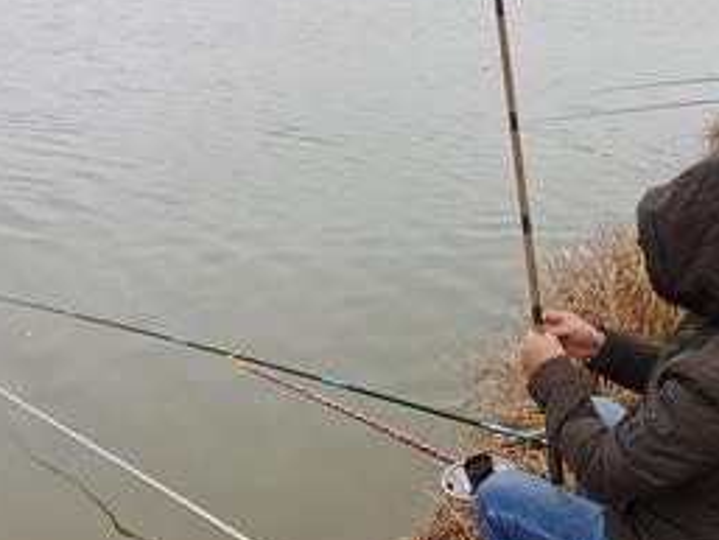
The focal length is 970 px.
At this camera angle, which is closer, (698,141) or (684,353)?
(684,353)

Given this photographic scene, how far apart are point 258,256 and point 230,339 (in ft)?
5.79

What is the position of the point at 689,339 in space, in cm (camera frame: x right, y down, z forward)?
(77, 16, 217)

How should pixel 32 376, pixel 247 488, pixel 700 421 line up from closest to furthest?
pixel 700 421
pixel 247 488
pixel 32 376

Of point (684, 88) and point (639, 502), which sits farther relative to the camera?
point (684, 88)

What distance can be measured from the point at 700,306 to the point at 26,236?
8.27m

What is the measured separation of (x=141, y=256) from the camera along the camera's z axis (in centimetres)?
887

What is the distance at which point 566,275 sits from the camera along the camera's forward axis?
22.3 feet

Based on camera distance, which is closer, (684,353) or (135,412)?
(684,353)

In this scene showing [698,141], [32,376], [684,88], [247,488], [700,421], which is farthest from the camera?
[684,88]

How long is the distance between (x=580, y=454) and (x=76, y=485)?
386cm

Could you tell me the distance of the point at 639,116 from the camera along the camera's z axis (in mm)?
15221

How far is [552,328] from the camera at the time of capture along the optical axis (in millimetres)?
2881

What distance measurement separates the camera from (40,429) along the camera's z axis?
6000mm

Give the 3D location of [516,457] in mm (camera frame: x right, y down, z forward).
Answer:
(731, 870, 4449)

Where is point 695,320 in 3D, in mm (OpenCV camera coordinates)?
(786, 119, 2192)

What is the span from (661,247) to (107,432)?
4569mm

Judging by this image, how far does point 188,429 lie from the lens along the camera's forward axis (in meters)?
6.00

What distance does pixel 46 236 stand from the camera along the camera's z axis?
9412 mm

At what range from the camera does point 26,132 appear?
13723 millimetres

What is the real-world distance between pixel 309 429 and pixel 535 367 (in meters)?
3.61

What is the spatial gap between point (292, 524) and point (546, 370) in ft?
10.1

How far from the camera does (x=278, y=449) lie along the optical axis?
5.76m
